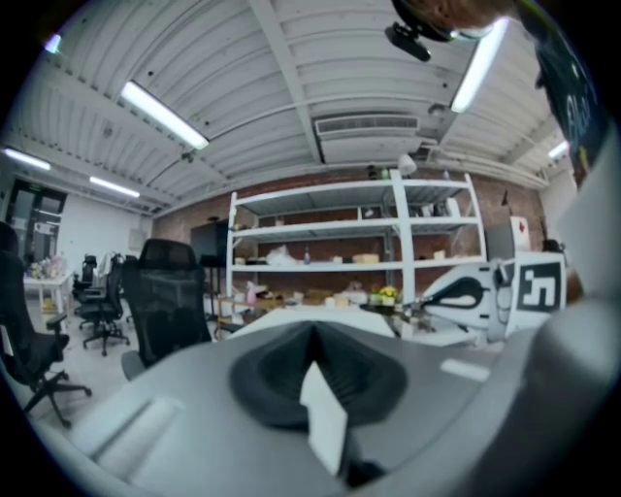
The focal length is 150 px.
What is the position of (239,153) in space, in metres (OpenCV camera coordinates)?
(-1.237, -1.623, 2.110)

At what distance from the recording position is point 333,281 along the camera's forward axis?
1.988 meters

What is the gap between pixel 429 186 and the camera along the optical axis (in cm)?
131.8

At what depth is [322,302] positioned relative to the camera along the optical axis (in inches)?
60.08

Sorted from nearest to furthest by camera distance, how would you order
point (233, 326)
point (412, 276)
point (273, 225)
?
1. point (233, 326)
2. point (412, 276)
3. point (273, 225)

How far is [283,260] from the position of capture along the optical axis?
1.699 metres

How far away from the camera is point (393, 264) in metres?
1.261

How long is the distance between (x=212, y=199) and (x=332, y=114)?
2.850 meters

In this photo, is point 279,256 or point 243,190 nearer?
point 279,256

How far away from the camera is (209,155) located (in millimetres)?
1997

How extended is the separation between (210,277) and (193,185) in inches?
93.12

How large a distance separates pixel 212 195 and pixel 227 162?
85.2 cm

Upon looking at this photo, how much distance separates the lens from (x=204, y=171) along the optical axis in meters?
2.246

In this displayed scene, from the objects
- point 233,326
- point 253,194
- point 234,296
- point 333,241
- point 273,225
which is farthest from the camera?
point 253,194

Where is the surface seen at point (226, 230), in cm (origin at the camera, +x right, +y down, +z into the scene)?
(-126.8, -26.3, 200.7)

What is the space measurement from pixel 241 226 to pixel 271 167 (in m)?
1.584

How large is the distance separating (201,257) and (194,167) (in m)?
1.704

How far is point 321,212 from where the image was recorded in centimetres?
212.5

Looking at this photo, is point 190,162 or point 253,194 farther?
point 253,194

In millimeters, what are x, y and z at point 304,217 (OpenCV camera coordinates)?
(-106, -456, 2176)

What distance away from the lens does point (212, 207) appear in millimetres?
2732

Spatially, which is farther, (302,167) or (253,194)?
(253,194)

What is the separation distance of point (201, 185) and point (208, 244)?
1864mm
